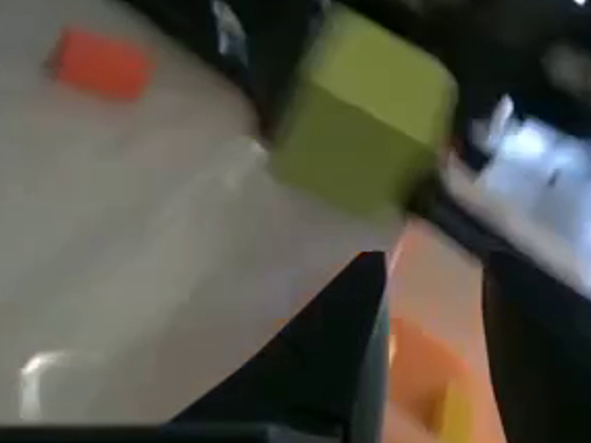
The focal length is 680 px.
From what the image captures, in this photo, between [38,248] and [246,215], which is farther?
[246,215]

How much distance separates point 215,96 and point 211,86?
15mm

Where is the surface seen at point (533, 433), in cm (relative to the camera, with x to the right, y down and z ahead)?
(3.2, 2.8, 8.9)

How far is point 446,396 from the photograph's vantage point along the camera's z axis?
1.451ft

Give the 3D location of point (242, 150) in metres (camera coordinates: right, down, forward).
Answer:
(-0.041, -0.058, 0.559)

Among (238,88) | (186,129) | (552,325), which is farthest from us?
(238,88)

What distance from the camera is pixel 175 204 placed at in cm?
46.8

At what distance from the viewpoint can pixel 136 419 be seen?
343 millimetres

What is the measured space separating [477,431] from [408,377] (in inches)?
2.32

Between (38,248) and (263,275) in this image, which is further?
(263,275)

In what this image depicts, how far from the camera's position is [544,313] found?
0.270ft

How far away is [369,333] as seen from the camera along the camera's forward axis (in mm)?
78

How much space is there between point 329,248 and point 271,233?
5.1 centimetres

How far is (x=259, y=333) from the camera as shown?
423 millimetres

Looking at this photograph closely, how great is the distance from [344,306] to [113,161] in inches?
15.92

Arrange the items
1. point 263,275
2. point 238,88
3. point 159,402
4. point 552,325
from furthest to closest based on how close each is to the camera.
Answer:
point 238,88
point 263,275
point 159,402
point 552,325

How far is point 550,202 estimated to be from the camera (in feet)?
10.522

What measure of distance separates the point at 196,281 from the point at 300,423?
0.372 meters

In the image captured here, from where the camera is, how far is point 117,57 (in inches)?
19.88

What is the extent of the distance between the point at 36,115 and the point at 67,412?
8.38 inches

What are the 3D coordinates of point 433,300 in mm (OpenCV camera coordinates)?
(102, 58, 493)

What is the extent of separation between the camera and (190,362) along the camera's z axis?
0.382 metres
